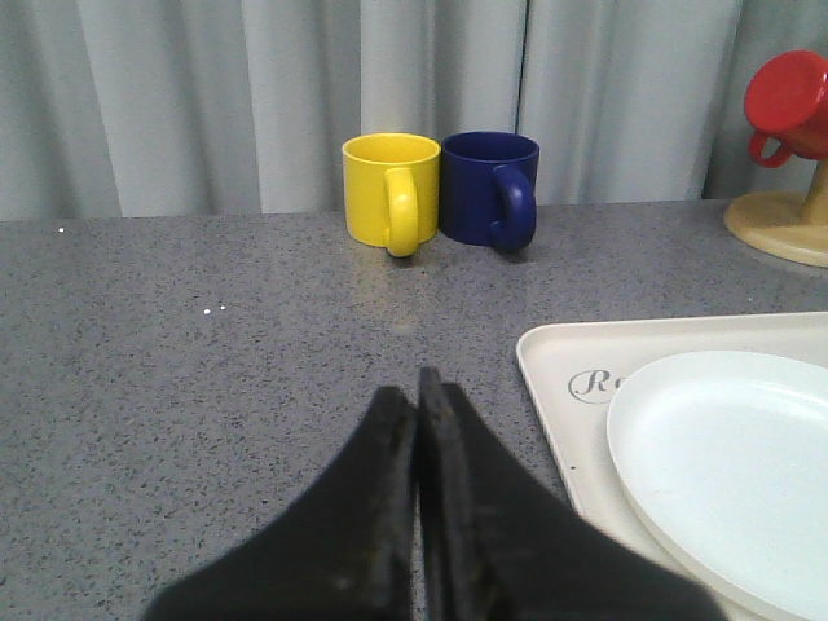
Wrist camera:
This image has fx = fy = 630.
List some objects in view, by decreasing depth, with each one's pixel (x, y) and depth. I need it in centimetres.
- wooden mug holder: [791, 225], 59.0 cm
- dark blue mug: [488, 179], 54.2 cm
- yellow mug: [391, 180], 52.8 cm
- red mug: [787, 98], 49.2 cm
- beige tray: [571, 371], 41.5 cm
- white plate: [722, 457], 34.8 cm

